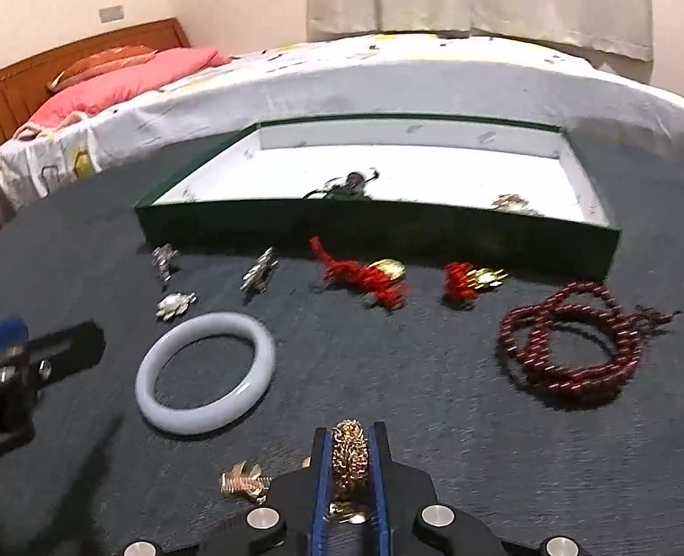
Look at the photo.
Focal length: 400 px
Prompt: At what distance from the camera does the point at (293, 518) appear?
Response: Its depth is about 7.5 cm.

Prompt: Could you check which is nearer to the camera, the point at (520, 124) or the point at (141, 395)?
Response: That would be the point at (141, 395).

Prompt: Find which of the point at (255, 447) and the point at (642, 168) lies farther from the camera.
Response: That's the point at (642, 168).

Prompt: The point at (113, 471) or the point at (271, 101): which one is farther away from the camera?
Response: The point at (271, 101) is further away.

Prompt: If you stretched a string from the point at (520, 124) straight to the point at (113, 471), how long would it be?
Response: Straight line: 41.2 cm.

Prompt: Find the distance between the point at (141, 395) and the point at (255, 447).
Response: My estimate is 6.1 cm.

